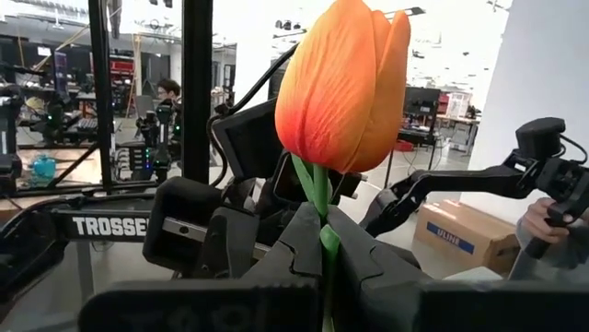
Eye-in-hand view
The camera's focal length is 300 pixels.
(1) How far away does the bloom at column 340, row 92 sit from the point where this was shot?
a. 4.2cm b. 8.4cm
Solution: b
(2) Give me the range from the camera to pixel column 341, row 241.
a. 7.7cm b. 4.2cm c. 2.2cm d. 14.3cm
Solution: a
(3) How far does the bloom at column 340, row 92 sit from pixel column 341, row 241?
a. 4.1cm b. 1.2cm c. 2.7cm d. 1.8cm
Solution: a
